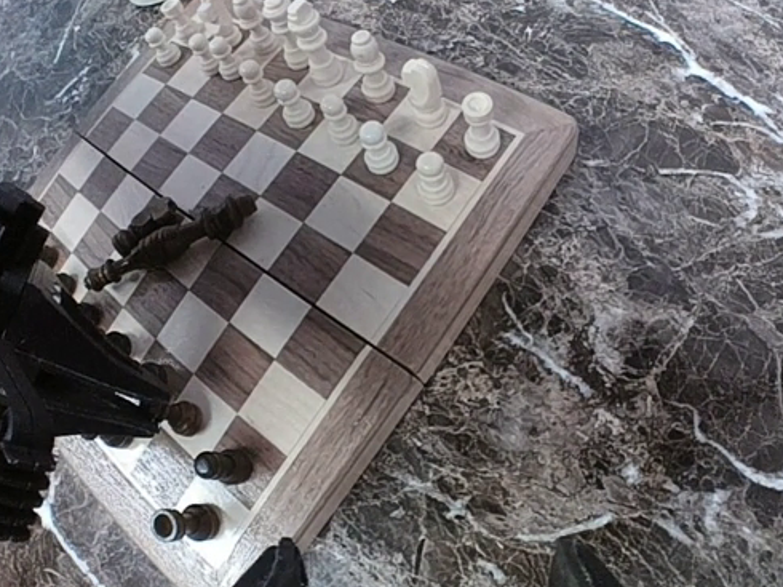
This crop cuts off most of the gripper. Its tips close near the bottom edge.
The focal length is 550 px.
For alignment with the dark pawn near x=227, y=466, the direction of travel is left.
To be level with the dark pawn near x=227, y=466, the gripper must still advance ninety-three millimetres.
